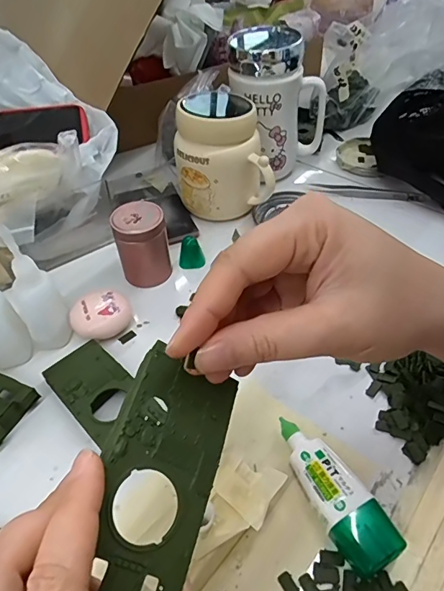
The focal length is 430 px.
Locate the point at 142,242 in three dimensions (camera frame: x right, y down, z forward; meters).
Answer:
(-0.067, -0.045, 0.369)

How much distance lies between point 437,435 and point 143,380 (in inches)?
8.38

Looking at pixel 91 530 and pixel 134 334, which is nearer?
pixel 91 530

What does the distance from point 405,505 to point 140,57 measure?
0.55m

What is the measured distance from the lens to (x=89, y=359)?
33.3 centimetres

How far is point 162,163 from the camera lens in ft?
1.77

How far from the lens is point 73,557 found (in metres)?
0.13

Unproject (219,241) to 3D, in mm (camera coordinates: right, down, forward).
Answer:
(-3, -55, 446)

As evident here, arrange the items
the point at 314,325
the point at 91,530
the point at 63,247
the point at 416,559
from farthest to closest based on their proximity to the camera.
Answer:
the point at 63,247
the point at 416,559
the point at 314,325
the point at 91,530

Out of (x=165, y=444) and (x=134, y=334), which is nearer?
(x=165, y=444)

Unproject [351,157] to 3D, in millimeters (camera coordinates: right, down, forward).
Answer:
(162, -172, 536)

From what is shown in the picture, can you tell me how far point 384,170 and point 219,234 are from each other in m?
0.20

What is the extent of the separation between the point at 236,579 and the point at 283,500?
0.172 feet

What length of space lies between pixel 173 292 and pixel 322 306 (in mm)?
245

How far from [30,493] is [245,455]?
5.53 inches

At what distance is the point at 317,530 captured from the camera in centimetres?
25.7

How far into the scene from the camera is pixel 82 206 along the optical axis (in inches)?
15.86

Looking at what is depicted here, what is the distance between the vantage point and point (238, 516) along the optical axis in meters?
0.23

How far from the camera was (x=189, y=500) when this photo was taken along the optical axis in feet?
0.57

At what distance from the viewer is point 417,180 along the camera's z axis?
461 mm

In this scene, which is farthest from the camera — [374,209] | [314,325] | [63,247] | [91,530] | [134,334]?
[374,209]

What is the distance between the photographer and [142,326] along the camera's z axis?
0.37 meters

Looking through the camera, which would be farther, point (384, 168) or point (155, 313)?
point (384, 168)
